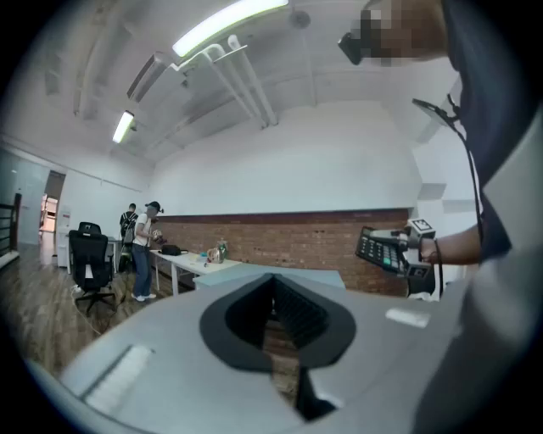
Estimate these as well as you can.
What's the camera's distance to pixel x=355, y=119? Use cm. 132.9 centimeters
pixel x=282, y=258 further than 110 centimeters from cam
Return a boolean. True
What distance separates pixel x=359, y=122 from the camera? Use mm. 1309 millimeters
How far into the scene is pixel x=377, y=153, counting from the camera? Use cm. 119.3 centimeters
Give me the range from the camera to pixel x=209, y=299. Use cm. 6.4 centimeters
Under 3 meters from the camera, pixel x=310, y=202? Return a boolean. True
